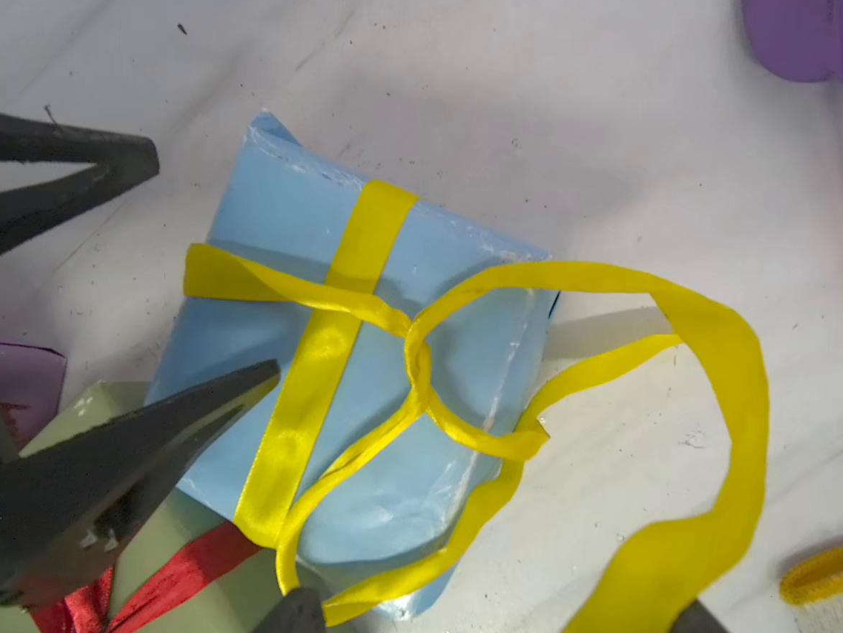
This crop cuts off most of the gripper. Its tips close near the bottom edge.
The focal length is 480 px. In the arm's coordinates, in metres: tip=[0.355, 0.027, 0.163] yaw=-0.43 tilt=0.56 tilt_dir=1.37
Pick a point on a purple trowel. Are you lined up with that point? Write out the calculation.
Purple trowel: at (841, 5)
Going straight down, the gripper lands at: (517, 496)
Offset right in the picture ≈ 0.137 m
Offset up in the picture ≈ 0.190 m
Picture right, in the arm's axes = (cos(yaw), sin(yaw)) = (cos(-0.43), sin(-0.43)) = (0.909, -0.417)
Picture up, in the arm's axes = (-sin(yaw), cos(yaw)) = (0.417, 0.909)
Move = offset right × picture right + offset up × picture up = 0.137 × (0.909, -0.417) + 0.190 × (0.417, 0.909) = (0.204, 0.116) m
Target = tip + move = (0.355, 0.027) + (0.204, 0.116) = (0.559, 0.143) m
Distance to move = √(0.204² + 0.116²) = 0.235 m
Lined up (within 0.02 m)? 0.235 ≥ 0.02, so no
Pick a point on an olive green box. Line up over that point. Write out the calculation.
Olive green box: at (217, 585)
Going straight down, the gripper lands at: (517, 496)
Offset right in the picture ≈ -0.121 m
Offset up in the picture ≈ -0.037 m
Picture right, in the arm's axes = (cos(yaw), sin(yaw)) = (cos(-0.43), sin(-0.43)) = (0.909, -0.417)
Picture up, in the arm's axes = (-sin(yaw), cos(yaw)) = (0.417, 0.909)
Move = offset right × picture right + offset up × picture up = -0.121 × (0.909, -0.417) + (-0.037) × (0.417, 0.909) = (-0.125, 0.017) m
Target = tip + move = (0.355, 0.027) + (-0.125, 0.017) = (0.230, 0.044) m
Distance to move = √((-0.125)² + 0.017²) = 0.126 m
Lined up to begin with (within 0.02 m)? 0.126 ≥ 0.02, so no
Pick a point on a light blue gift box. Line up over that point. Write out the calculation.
Light blue gift box: at (275, 227)
Going straight down, the gripper lands at: (517, 496)
Offset right in the picture ≈ -0.087 m
Offset up in the picture ≈ 0.094 m
Picture right, in the arm's axes = (cos(yaw), sin(yaw)) = (cos(-0.43), sin(-0.43)) = (0.909, -0.417)
Picture up, in the arm's axes = (-sin(yaw), cos(yaw)) = (0.417, 0.909)
Move = offset right × picture right + offset up × picture up = -0.087 × (0.909, -0.417) + 0.094 × (0.417, 0.909) = (-0.040, 0.122) m
Target = tip + move = (0.355, 0.027) + (-0.040, 0.122) = (0.315, 0.149) m
Distance to move = √((-0.040)² + 0.122²) = 0.128 m
Lined up to begin with (within 0.02 m)? 0.128 ≥ 0.02, so no
